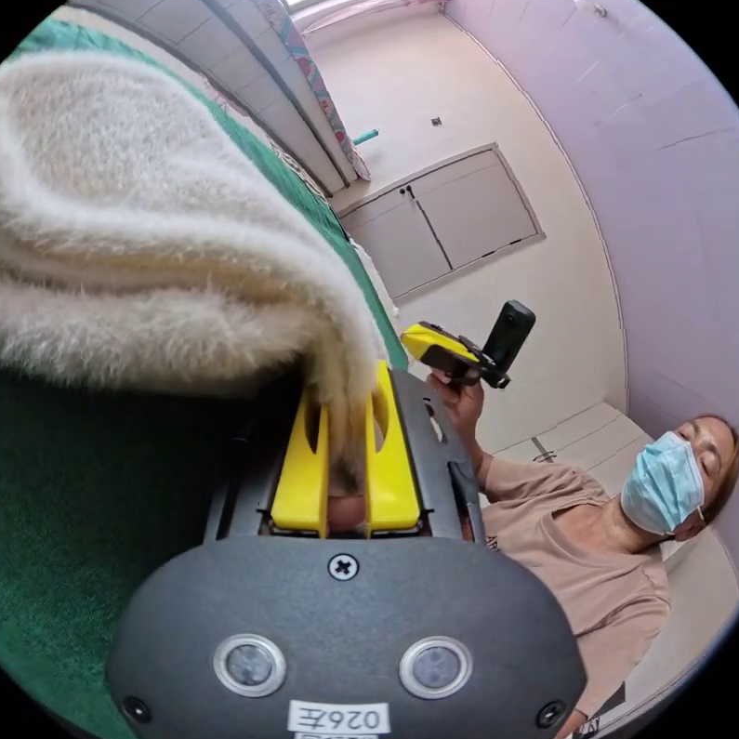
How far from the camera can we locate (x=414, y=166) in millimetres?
2185

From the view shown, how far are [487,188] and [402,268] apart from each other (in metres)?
1.276

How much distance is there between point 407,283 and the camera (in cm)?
259.0

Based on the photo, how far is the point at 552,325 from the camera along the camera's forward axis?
98.81 inches

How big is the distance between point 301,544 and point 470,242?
289.1 centimetres

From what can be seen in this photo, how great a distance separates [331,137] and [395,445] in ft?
7.128

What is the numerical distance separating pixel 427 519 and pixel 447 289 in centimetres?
275.6

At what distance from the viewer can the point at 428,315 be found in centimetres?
263.2

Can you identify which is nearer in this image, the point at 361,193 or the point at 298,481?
the point at 298,481

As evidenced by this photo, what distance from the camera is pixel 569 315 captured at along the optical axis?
2.450m

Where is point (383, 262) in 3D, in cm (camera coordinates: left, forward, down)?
(-15.3, 255.0, -109.6)

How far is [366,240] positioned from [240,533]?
9.196ft

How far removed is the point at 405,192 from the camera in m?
2.295

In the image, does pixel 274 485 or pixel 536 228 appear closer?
pixel 274 485

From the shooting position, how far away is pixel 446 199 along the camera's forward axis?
2.268m

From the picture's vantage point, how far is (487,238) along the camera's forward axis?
234.5 cm

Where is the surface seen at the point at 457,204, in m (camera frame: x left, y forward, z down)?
(-0.923, 2.274, -1.662)

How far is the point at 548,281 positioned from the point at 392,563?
320.9 cm

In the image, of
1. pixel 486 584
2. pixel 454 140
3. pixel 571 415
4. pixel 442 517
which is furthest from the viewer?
pixel 571 415

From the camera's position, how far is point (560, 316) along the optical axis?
2.467m

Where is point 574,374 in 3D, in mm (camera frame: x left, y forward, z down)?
(-2506, 2624, 62)

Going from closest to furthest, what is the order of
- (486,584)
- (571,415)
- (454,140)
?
(486,584) < (454,140) < (571,415)

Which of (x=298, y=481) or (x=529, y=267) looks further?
(x=529, y=267)
